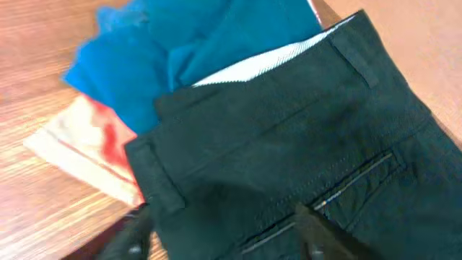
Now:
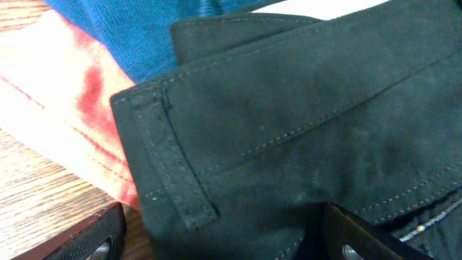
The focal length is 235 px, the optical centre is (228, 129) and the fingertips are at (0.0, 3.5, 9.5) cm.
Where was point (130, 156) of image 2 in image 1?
[137, 176]
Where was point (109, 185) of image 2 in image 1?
[125, 196]
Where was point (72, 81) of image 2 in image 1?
[96, 135]
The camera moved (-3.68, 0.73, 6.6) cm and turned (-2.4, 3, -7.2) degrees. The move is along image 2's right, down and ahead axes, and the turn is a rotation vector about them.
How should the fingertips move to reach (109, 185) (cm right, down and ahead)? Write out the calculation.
In image 1: (125, 196)
Lens distortion: small, but the shift is too small to rely on once the turn is undone
Depth ~ 10.4 cm
Right of the camera = (x - centre x) * depth / focal length = (109 - 228) * 10.4 / 235 = -5.3 cm
Down from the camera = (y - centre y) * depth / focal length = (185 - 129) * 10.4 / 235 = 2.5 cm
Offset = (right, down, depth) - fingertips = (-5.3, 2.5, 10.4) - (0.0, 3.5, 9.5) = (-5.3, -1.0, 0.9) cm
Would the fingertips close on that exact spot? no
